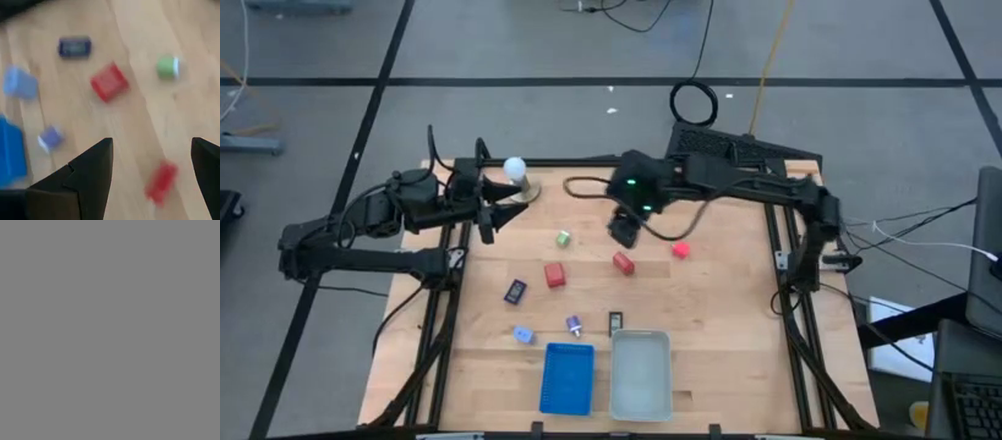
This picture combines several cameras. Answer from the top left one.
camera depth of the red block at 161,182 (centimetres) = 29.1
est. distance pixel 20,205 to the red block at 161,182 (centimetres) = 28.2
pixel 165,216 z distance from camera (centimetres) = 31.3
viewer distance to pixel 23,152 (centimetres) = 41.0
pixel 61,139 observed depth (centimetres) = 38.7
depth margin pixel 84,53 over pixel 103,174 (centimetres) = 33.0
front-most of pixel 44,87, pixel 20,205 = pixel 20,205
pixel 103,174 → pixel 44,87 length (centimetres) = 38.4
